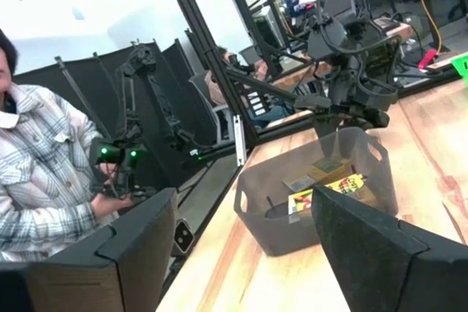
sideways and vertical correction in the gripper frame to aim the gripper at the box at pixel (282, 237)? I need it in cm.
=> right 6.5, down 16.1
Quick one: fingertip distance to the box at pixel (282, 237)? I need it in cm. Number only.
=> 26.3
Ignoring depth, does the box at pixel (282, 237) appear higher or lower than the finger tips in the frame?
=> lower
